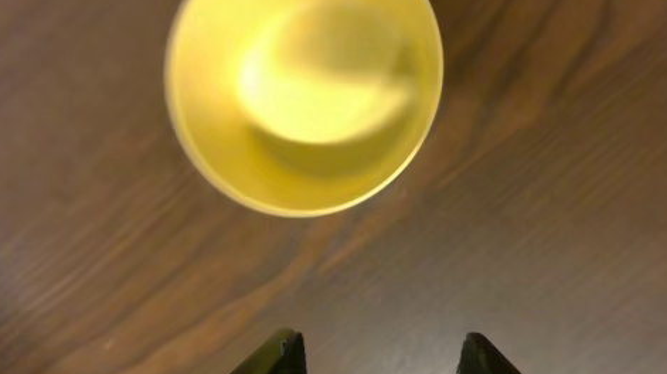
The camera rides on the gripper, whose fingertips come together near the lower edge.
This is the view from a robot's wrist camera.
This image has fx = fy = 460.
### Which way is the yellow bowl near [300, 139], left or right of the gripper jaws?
Left

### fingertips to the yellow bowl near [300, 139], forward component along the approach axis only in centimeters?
Roughly 15.5 cm

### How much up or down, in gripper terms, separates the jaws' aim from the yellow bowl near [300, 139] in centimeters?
0.2 cm up

